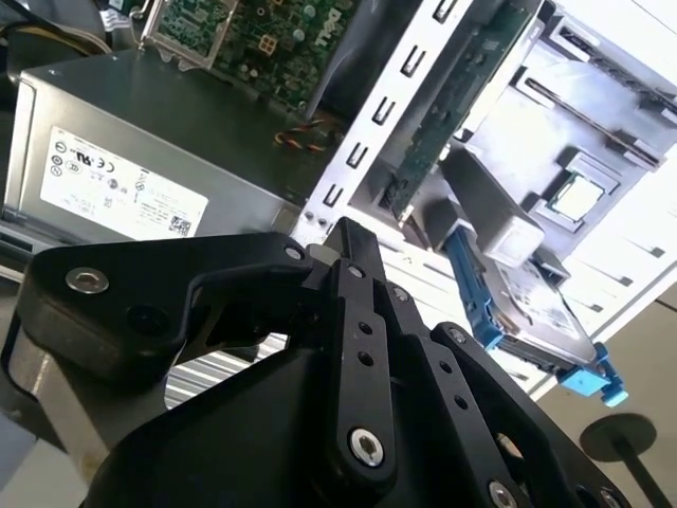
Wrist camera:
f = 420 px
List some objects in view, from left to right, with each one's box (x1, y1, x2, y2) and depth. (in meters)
- metal power supply: [4, 49, 327, 247]; 0.200 m
- green circuit board: [151, 0, 359, 113]; 0.306 m
- green circuit board: [386, 2, 535, 219]; 0.269 m

